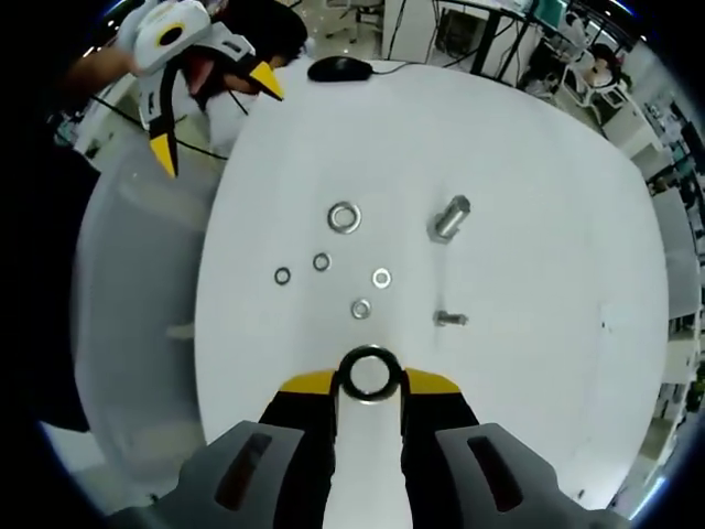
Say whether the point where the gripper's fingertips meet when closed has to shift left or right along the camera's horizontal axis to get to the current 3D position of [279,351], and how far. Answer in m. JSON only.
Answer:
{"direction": "left", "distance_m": 0.087}

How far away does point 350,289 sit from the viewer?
0.228m

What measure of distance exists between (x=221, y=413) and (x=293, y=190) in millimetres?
281

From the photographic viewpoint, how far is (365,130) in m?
0.269

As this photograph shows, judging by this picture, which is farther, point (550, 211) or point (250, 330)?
point (550, 211)

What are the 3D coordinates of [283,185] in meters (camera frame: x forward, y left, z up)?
(0.254, 0.092, 0.099)

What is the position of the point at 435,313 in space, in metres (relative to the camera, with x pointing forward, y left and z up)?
(0.221, -0.074, -0.044)

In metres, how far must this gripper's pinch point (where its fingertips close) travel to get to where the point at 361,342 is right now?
0.093

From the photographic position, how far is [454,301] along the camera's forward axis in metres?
0.223

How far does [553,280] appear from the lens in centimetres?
22.4

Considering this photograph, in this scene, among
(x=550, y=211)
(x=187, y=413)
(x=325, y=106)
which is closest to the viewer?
(x=187, y=413)

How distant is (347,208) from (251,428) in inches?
8.82

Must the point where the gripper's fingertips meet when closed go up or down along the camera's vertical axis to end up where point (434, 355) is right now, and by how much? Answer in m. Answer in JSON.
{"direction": "down", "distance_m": 0.023}

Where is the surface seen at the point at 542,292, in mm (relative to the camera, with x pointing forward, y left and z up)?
(222, -221, -28)

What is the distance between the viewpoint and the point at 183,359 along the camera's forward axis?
8.48 inches

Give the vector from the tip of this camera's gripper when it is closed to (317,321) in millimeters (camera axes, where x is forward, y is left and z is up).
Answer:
(97, 46, 11)

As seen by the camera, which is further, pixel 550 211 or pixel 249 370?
pixel 550 211

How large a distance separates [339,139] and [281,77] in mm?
227

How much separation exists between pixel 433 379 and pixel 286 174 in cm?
26.2

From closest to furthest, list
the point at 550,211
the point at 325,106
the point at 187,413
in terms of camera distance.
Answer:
the point at 187,413, the point at 550,211, the point at 325,106

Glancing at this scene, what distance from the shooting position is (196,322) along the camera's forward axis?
22.4 centimetres

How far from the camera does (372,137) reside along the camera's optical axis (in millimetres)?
266

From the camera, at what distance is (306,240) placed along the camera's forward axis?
239 millimetres

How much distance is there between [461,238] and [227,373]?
29.8 cm

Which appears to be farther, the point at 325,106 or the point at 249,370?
the point at 325,106

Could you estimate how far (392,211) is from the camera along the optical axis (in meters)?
0.244

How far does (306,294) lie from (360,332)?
65mm
